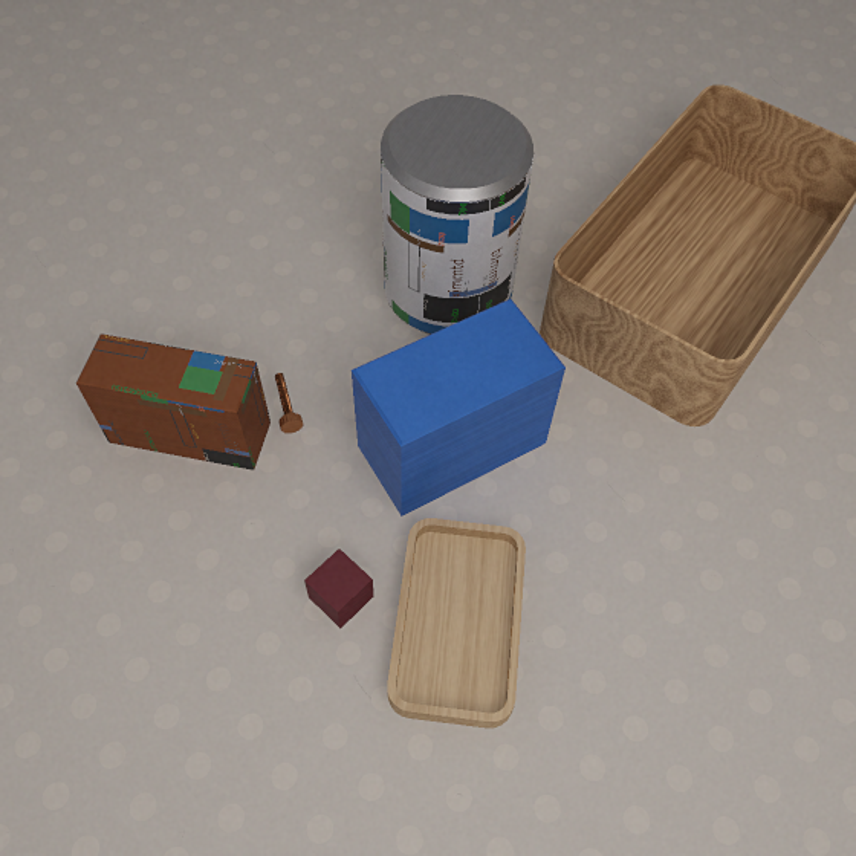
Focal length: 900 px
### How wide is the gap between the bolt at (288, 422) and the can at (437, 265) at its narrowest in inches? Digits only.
2.9

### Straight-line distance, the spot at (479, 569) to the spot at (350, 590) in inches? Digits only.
2.5

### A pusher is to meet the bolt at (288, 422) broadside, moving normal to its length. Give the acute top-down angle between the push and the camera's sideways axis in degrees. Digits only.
18

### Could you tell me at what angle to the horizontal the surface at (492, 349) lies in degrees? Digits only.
0

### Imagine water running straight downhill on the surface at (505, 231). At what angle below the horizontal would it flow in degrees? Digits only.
90

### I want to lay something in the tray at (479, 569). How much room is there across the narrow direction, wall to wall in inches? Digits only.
1.9

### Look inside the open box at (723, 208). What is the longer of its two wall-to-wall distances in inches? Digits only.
7.3

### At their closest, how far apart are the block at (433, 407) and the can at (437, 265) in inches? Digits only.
1.2

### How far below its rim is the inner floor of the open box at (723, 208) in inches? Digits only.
2.2

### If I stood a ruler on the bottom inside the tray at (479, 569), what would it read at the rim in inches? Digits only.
0.3

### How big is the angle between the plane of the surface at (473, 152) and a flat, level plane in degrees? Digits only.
0

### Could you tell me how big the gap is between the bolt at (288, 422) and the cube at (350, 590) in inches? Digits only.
3.2

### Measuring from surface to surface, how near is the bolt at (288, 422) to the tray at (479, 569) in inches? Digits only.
3.3

